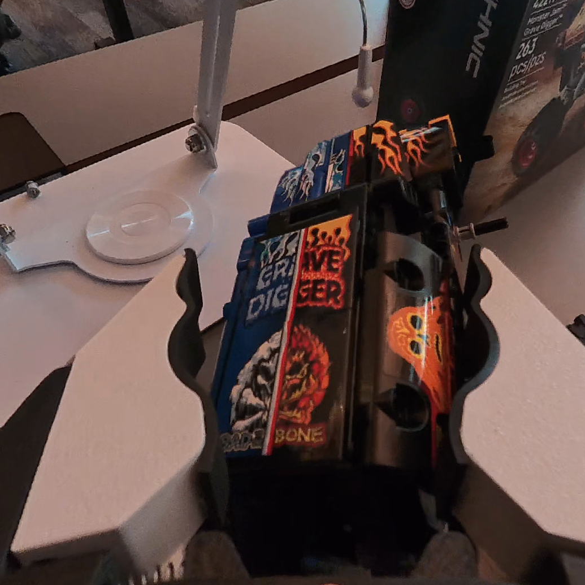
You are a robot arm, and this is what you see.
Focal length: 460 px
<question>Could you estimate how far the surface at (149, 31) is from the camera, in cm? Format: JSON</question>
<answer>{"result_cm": 216.4}</answer>
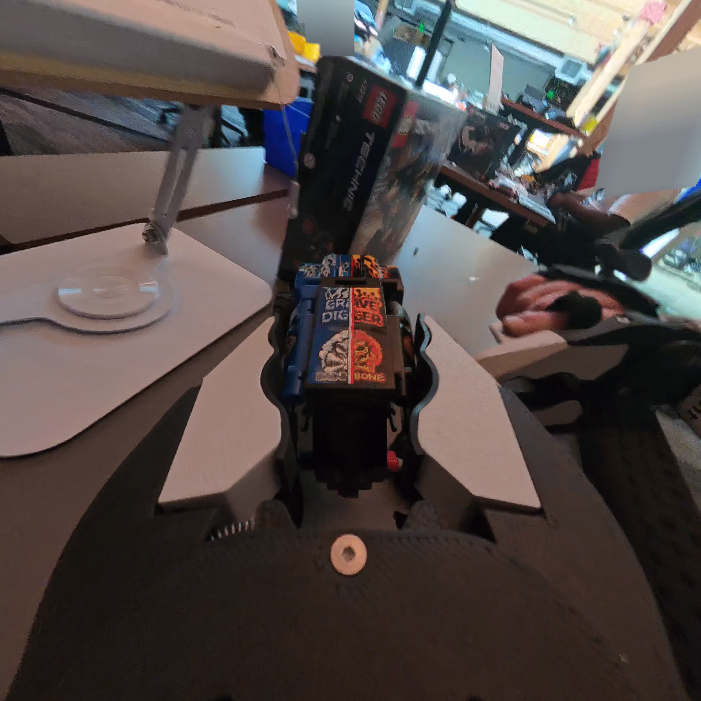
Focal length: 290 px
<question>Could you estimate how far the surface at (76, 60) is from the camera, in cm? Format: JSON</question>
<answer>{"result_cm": 11.3}</answer>
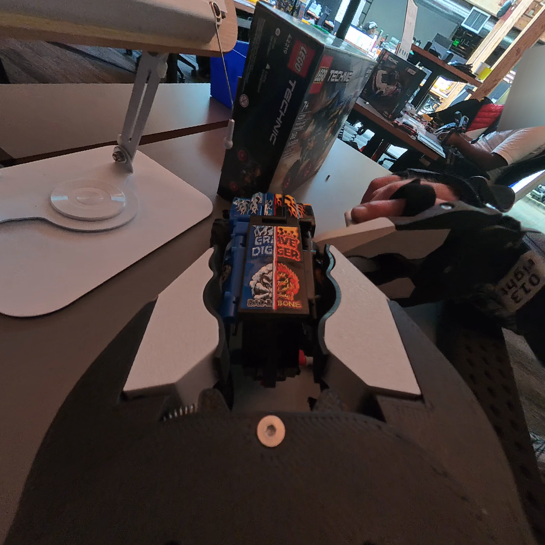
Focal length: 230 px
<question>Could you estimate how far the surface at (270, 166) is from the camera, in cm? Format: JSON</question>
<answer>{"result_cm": 27.0}</answer>
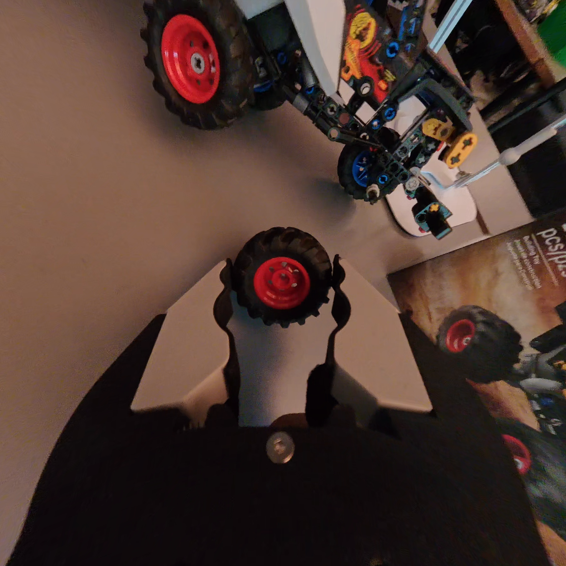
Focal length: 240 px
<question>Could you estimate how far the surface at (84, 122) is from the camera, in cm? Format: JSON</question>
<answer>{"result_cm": 14.5}</answer>
